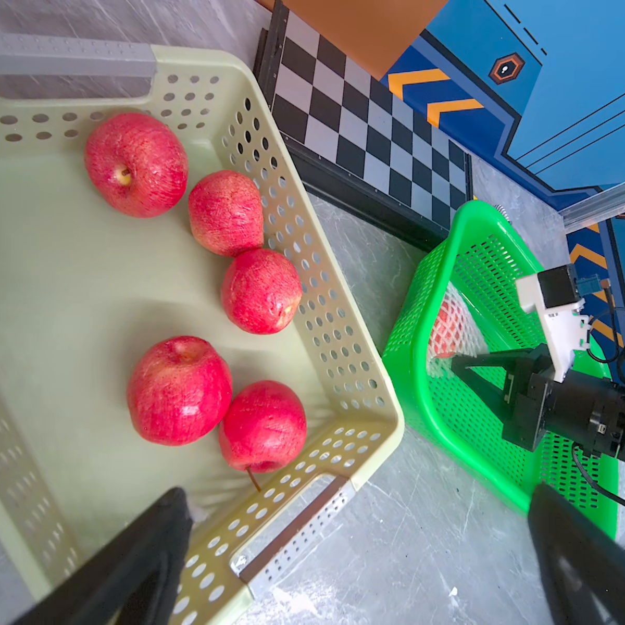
Q1. In image coordinates, is the end effector's position right of the bare red apple at column 225, row 198?
A1. yes

Q2. Is the green basket at column 482, row 257 outside the sphere of radius 200mm centered on the gripper fingertips?
A2. yes

Q3. The green basket at column 482, row 257 is fixed in place. Closer to the camera or farther from it: which way does the bare red apple at column 225, row 198 have to go to reach it?
A3. farther

